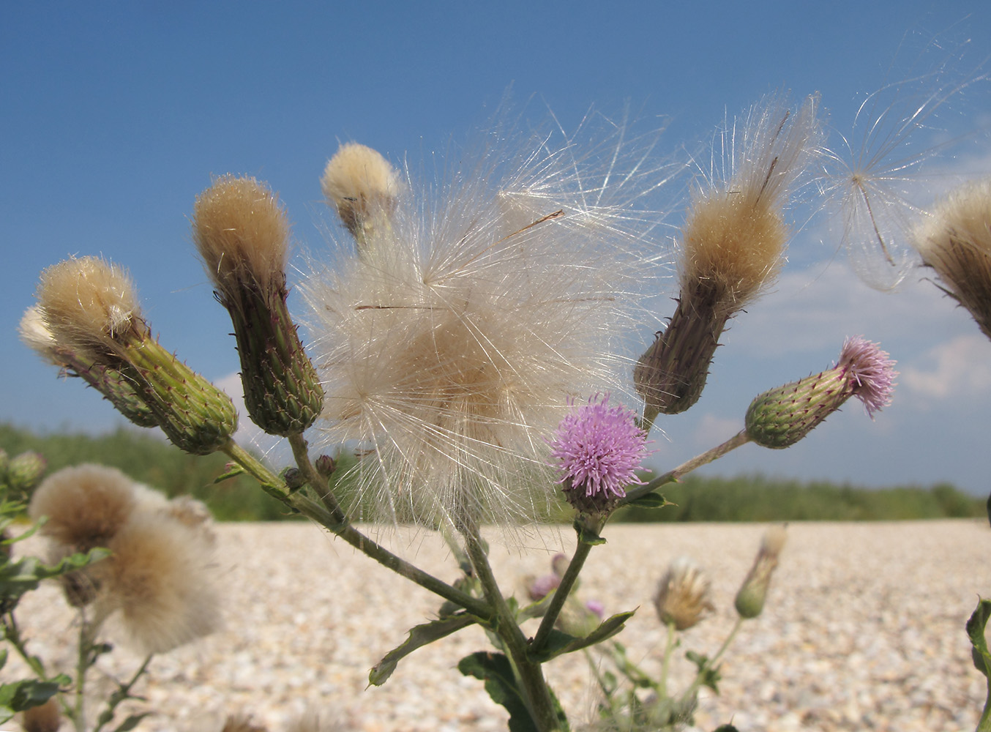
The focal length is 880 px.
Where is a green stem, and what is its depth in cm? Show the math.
Pixel: (344, 526)
Endpoints: (229, 443), (487, 619)
Size in pixels = sqrt((487 - 229)^2 + (619 - 443)^2) = 312 px
Real size: about 3.4 cm
Distance = focal length * real size / size in pixels = 880 * 3.4 / 312 = 9.6 cm
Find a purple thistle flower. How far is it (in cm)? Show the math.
Pixel: (822, 395)
Endpoints: (748, 433), (891, 359)
Size in pixels = sqrt((891 - 748)^2 + (433 - 359)^2) = 161 px
Real size: about 2.1 cm
Distance = focal length * real size / size in pixels = 880 * 2.1 / 161 = 11.5 cm
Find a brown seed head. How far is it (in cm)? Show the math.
Pixel: (241, 234)
Endpoints: (224, 176), (263, 289)
Size in pixels = sqrt((263 - 224)^2 + (289 - 176)^2) = 120 px
Real size: about 1.3 cm
Distance = focal length * real size / size in pixels = 880 * 1.3 / 120 = 9.5 cm
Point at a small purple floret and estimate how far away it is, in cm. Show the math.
Pixel: (599, 449)
Endpoints: (593, 496), (605, 394)
Size in pixels = sqrt((605 - 593)^2 + (496 - 394)^2) = 103 px
Real size: about 1.1 cm
Distance = focal length * real size / size in pixels = 880 * 1.1 / 103 = 9.4 cm
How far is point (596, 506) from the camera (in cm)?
9.7
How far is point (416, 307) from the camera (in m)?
0.10
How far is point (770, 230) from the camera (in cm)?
10.4
